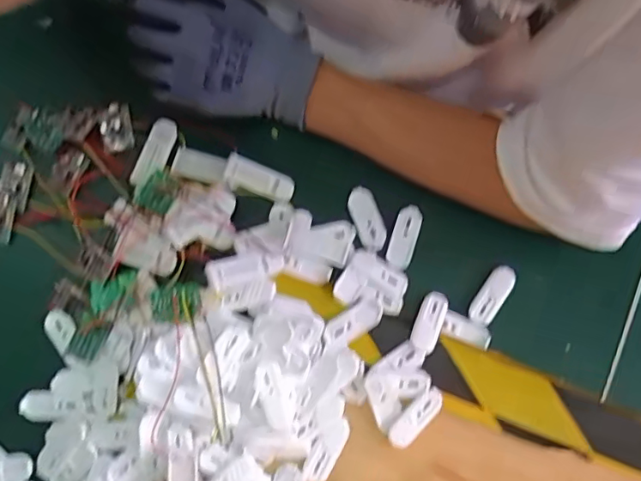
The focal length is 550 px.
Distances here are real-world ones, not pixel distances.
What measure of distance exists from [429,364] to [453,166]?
155 millimetres

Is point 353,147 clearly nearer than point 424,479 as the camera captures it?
No

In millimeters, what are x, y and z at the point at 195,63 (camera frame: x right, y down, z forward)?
(-88, -125, 391)

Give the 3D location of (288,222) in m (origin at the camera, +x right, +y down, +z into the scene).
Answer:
(-0.025, -0.015, 0.446)

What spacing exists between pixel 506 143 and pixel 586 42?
0.099m

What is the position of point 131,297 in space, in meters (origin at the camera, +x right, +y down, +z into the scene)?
(-0.146, 0.044, 0.434)

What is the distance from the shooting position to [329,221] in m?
0.446

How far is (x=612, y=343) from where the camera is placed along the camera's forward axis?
16.77 inches

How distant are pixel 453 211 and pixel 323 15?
0.678ft

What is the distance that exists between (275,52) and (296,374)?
0.784 ft

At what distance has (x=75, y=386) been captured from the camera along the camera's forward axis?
17.08 inches

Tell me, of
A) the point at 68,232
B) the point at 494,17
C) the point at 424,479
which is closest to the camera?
the point at 494,17

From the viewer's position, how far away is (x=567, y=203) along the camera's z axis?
1.163 feet

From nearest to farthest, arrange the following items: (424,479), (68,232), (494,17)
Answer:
(494,17) → (424,479) → (68,232)

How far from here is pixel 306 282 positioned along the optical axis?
0.433 meters

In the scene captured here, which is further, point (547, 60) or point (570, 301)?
point (570, 301)

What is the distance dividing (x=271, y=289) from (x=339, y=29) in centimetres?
23.7

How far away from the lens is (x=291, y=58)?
0.415 m

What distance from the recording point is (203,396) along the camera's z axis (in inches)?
15.73

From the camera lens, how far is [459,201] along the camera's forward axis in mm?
445

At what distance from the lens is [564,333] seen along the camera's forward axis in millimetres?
428

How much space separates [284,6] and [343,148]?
0.219m

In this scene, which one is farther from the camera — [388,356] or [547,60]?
[388,356]
